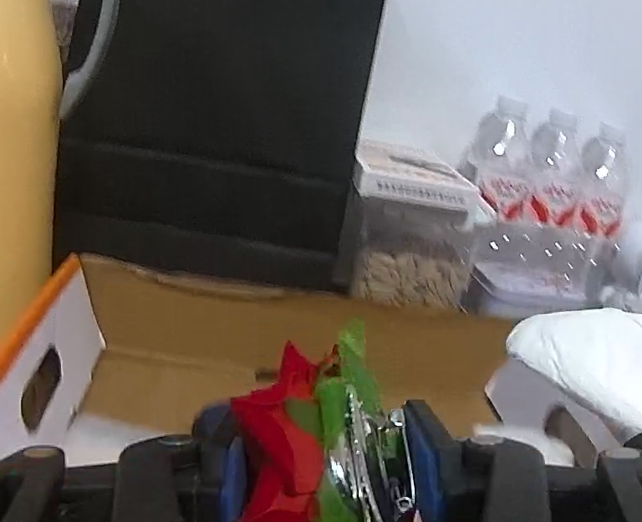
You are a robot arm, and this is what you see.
[INFO] the black paper bag near (220, 104) compared to the open cardboard box near (45, 370), nearer: the open cardboard box
[INFO] estimated 3D distance, the metal clip near (360, 453) to the black paper bag near (220, 104): 0.417 m
[INFO] nearer to lens (point (185, 175) / the metal clip near (360, 453)): the metal clip near (360, 453)
[INFO] point (440, 210) distance from viewpoint: 0.495 m
[INFO] the white folded cloth near (629, 370) distance from viewpoint: 0.189 m
[INFO] viewer distance to point (445, 391): 0.459 m
[INFO] range to point (522, 109): 0.589 m
